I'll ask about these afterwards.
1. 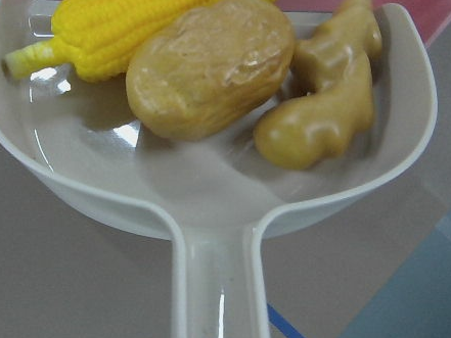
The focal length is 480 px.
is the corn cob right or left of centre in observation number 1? Left.
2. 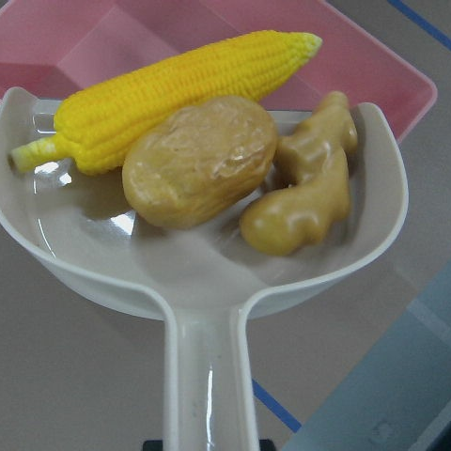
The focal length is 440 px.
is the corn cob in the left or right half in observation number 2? Left.
